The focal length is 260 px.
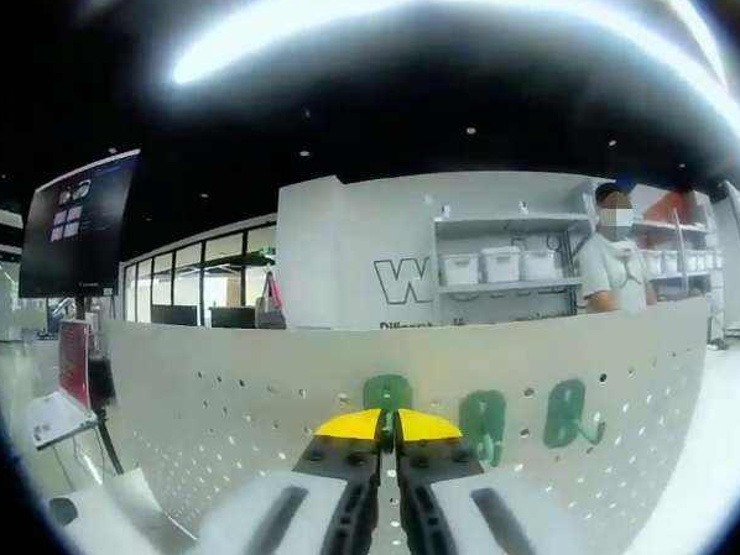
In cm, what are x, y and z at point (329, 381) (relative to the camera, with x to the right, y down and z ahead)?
(-2.3, 5.9, 14.0)

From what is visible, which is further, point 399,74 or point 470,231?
point 470,231

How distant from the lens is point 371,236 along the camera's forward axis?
268.4cm

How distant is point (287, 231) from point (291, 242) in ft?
0.490

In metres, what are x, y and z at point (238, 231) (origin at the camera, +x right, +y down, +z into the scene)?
(-2.125, -0.748, 3.802)

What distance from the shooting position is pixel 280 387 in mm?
148

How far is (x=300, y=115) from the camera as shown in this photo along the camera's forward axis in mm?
1957

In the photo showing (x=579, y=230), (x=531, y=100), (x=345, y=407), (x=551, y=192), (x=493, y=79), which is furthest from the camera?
(x=551, y=192)

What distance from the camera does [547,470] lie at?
9.9 cm

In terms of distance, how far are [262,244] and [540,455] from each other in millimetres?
4058

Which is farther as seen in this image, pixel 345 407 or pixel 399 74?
pixel 399 74

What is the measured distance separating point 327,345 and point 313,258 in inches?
103.55

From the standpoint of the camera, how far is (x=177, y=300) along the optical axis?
162.83 inches

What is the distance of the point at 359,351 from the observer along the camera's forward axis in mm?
137

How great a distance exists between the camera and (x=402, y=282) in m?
2.547

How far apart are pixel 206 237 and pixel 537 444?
4876mm

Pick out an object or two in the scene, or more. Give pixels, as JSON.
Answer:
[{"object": "screen", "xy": [76, 221]}, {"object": "person", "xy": [614, 257]}]

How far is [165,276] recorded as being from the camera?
4.266 meters
